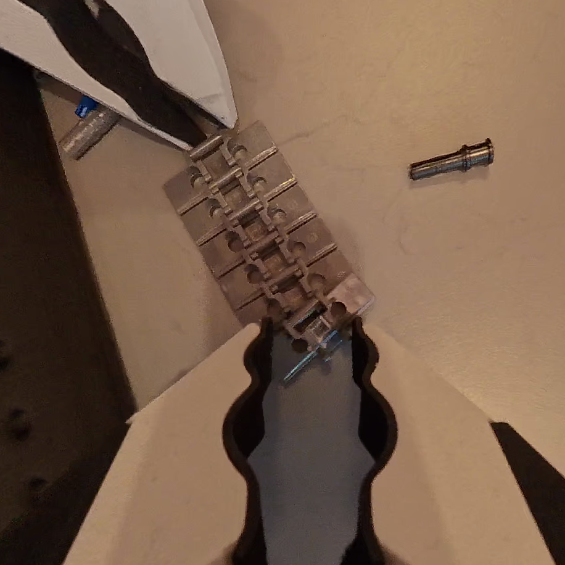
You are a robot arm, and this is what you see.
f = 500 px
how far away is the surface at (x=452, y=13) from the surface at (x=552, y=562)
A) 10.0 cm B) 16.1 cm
B
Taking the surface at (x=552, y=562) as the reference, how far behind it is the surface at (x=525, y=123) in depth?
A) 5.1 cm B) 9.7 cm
B
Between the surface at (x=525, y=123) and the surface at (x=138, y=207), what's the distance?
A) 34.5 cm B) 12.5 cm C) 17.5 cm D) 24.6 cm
B
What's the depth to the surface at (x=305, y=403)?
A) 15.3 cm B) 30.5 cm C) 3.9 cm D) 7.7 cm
A
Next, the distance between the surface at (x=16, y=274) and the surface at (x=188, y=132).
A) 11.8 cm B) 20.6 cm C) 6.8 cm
C
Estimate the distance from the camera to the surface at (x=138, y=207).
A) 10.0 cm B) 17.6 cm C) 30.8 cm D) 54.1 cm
B
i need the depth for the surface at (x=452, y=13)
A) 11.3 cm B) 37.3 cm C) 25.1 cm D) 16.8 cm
D
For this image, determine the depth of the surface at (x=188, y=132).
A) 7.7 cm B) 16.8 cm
B
